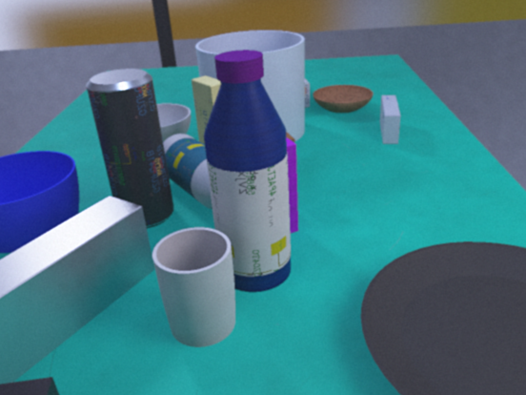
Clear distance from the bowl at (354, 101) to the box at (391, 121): 33mm
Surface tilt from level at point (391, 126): 90 degrees
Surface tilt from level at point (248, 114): 66 degrees
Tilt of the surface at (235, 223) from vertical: 0 degrees
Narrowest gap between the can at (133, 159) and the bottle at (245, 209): 83mm
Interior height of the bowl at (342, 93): 18mm
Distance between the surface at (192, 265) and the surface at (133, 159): 120mm
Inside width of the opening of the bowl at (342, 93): 80mm
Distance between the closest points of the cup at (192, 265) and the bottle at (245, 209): 15mm
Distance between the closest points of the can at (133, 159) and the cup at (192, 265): 110mm
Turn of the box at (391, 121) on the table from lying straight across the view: 81 degrees
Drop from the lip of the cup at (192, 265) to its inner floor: 54mm
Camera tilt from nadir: 61 degrees
